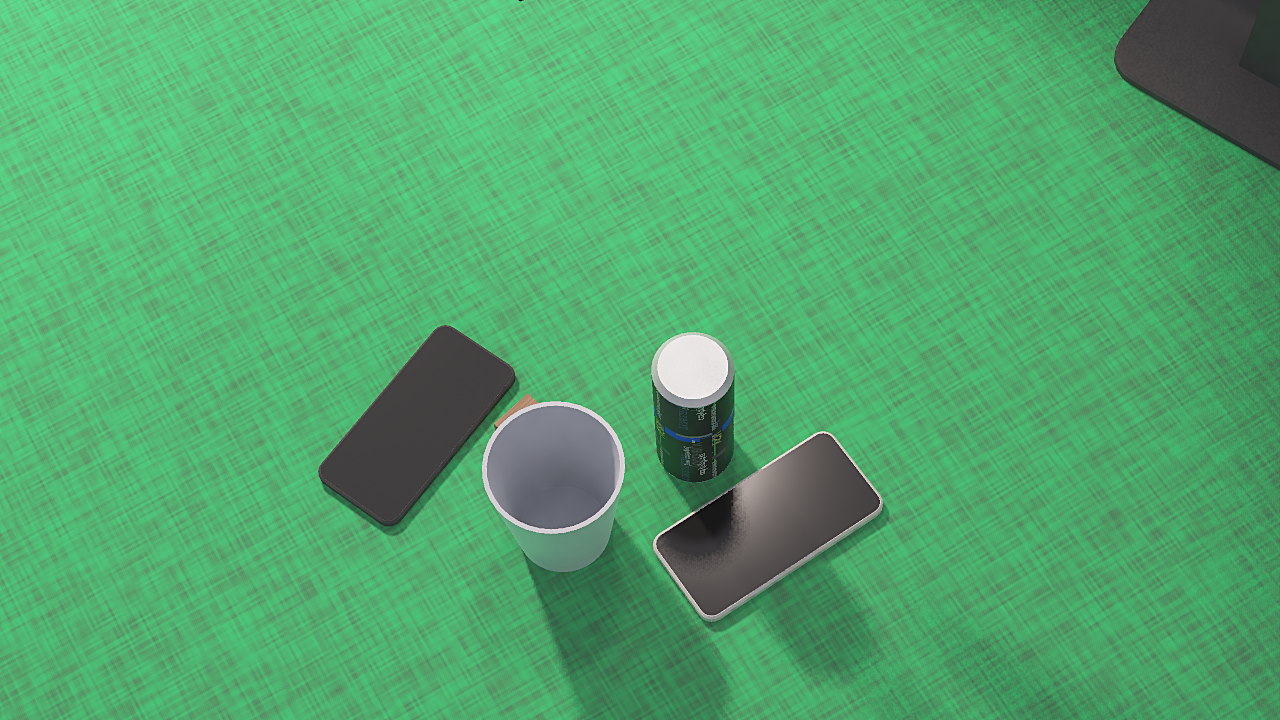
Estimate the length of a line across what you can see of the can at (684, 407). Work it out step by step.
Real size: about 5.1 cm
Edges: (654, 407), (733, 407)
Size in pixels = 733 - 654 = 79 px
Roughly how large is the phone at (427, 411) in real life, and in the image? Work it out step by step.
Real size: about 14.3 cm
Edges: (352, 503), (481, 346)
Size in pixels = sqrt((481 - 352)^2 + (503 - 346)^2) = 203 px
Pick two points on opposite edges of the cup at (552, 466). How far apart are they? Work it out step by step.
Real size: about 10.8 cm
Edges: (517, 412), (604, 546)
Size in pixels = sqrt((604 - 517)^2 + (546 - 412)^2) = 160 px
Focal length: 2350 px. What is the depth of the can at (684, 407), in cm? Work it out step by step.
Distance = focal length * real size / size in pixels = 2350 * 5.1 / 79 = 151.7 cm
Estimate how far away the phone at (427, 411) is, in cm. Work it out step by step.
Distance = focal length * real size / size in pixels = 2350 * 14.3 / 203 = 165.5 cm
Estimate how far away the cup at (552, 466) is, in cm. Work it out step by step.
Distance = focal length * real size / size in pixels = 2350 * 10.8 / 160 = 158.6 cm
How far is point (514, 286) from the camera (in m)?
1.67
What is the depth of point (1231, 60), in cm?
172.1
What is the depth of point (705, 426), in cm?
151.6
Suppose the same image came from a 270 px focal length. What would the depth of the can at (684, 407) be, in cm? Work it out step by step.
Distance = focal length * real size / size in pixels = 270 * 5.1 / 79 = 17.4 cm
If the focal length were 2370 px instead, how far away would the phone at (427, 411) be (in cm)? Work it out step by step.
Distance = focal length * real size / size in pixels = 2370 * 14.3 / 203 = 167.0 cm
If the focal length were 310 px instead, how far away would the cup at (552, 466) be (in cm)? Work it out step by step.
Distance = focal length * real size / size in pixels = 310 * 10.8 / 160 = 20.9 cm
